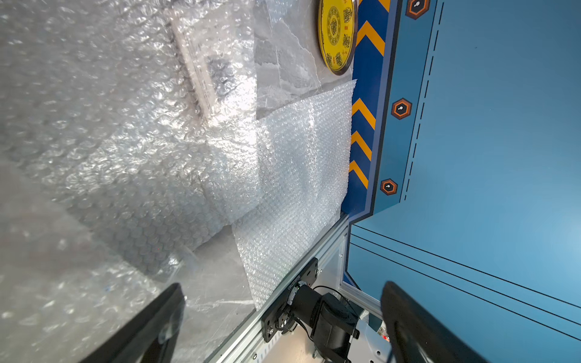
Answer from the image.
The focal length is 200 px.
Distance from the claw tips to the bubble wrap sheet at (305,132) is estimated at 300 millimeters.
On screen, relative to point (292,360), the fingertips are higher.
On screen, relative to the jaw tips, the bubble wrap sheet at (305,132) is higher.
